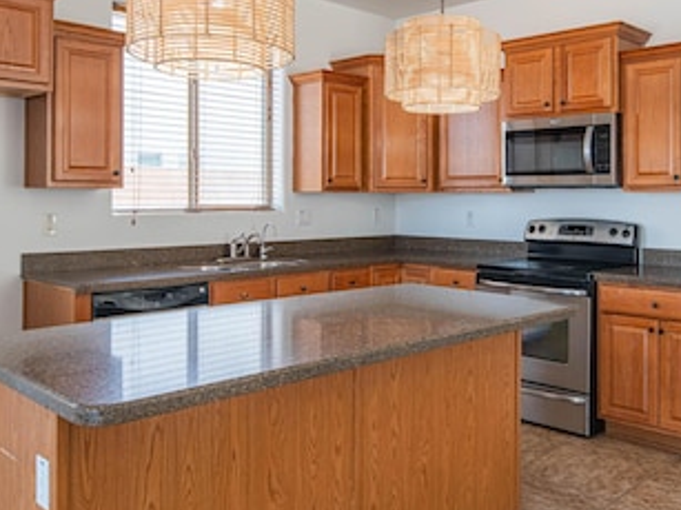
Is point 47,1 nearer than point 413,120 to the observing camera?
Yes

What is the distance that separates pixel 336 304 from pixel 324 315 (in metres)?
0.23

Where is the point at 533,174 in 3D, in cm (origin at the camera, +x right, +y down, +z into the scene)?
(123, -52, 447)

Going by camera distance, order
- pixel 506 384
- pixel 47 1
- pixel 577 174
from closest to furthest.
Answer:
pixel 506 384
pixel 47 1
pixel 577 174

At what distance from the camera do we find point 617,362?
3.87 m

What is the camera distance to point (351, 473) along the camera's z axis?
238 centimetres

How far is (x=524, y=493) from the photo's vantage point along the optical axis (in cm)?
328

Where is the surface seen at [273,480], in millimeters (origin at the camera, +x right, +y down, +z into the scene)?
(-182, 638, 2168)

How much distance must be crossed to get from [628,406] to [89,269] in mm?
3042

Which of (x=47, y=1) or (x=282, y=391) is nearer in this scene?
(x=282, y=391)

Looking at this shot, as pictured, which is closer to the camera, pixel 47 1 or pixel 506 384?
pixel 506 384

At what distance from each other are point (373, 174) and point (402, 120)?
0.43 metres

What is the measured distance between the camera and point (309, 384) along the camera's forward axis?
7.32 ft

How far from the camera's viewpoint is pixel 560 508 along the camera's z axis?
3.12 meters

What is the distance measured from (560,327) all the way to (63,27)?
3061 mm

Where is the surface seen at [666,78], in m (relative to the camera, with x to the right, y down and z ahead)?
(1.82, -0.98, 3.79)

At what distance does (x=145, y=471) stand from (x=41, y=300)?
215 cm

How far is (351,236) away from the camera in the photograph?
5.58 meters

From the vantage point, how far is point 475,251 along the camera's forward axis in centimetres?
527

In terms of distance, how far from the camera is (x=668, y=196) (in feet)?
13.7

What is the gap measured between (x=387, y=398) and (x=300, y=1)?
351cm

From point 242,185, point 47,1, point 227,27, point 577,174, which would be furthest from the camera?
point 242,185

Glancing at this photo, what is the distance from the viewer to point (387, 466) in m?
2.49
